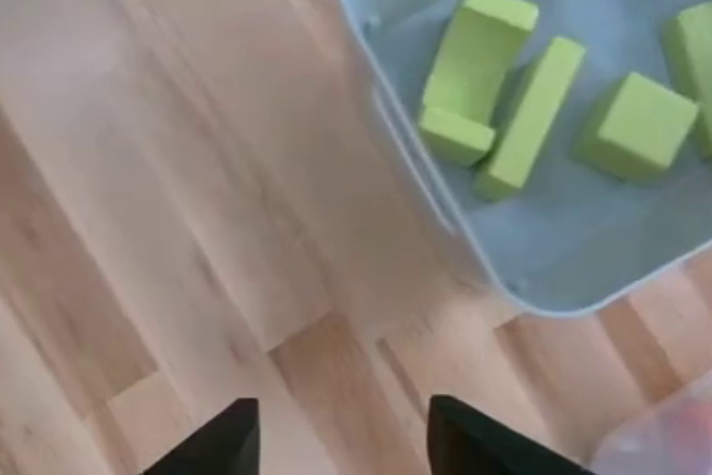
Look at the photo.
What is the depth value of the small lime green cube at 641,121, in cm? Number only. 22.9
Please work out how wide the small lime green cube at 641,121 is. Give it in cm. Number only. 3.5
